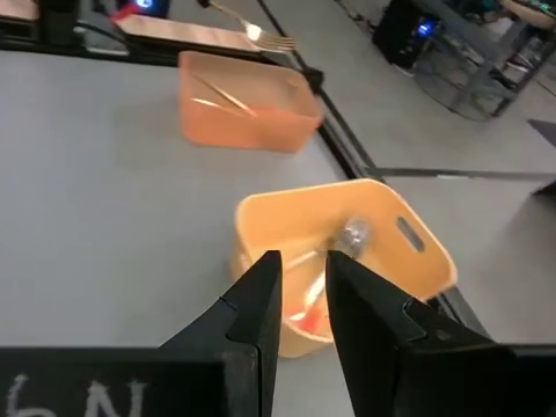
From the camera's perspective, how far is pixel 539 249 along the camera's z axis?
7.145 ft

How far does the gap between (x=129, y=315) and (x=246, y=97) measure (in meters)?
0.39

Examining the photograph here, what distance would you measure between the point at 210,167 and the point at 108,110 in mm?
154

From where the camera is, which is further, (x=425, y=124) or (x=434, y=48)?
(x=434, y=48)

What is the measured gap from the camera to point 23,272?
313mm

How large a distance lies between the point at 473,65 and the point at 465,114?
546mm

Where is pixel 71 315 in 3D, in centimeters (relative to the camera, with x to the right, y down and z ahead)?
(-16.8, 8.7, 30.4)

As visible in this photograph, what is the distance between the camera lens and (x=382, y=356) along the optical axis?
71 mm

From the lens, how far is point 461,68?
3.45 m

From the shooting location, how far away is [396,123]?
8.728ft

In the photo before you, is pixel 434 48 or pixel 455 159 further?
pixel 434 48

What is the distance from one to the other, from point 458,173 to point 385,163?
1.899 feet

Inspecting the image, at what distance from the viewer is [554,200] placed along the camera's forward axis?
2644mm

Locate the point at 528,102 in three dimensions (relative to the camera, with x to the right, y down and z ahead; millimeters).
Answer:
(2633, -1113, 3940)

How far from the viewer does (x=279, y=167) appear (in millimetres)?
522

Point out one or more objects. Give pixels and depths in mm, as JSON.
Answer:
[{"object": "yellow bin", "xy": [416, 250], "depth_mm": 409}]

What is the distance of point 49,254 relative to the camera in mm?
331

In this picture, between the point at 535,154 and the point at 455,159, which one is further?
the point at 535,154
